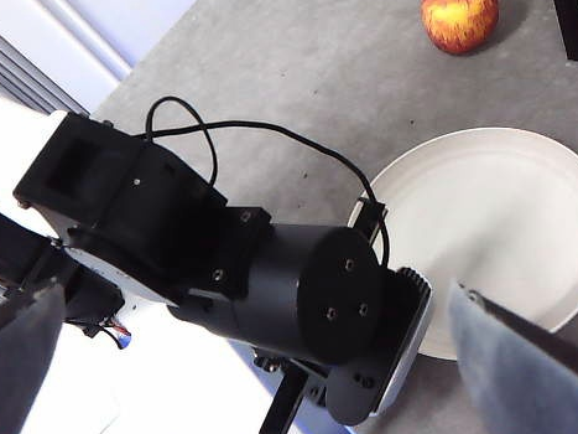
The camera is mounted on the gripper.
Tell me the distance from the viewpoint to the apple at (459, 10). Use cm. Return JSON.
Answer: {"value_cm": 51.2}
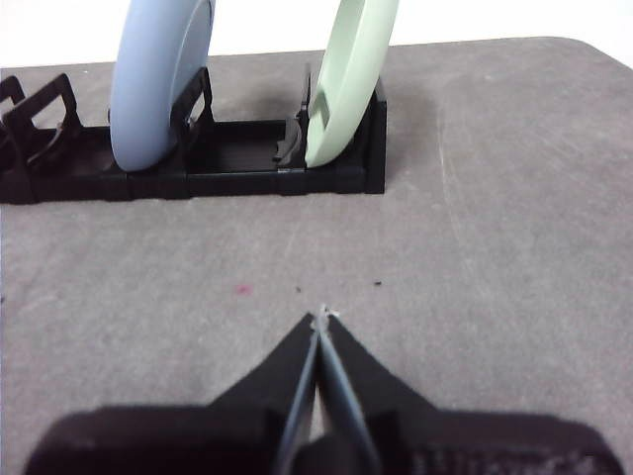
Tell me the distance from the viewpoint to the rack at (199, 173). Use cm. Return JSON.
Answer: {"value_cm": 36.7}
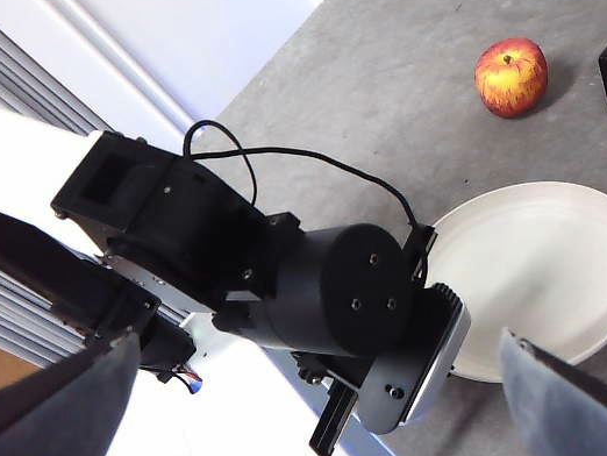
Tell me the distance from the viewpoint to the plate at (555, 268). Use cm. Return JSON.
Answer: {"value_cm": 43.1}
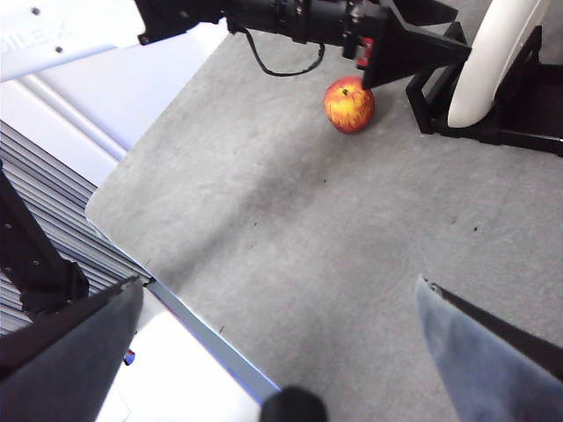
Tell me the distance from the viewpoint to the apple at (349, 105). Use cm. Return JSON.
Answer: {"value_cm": 53.8}
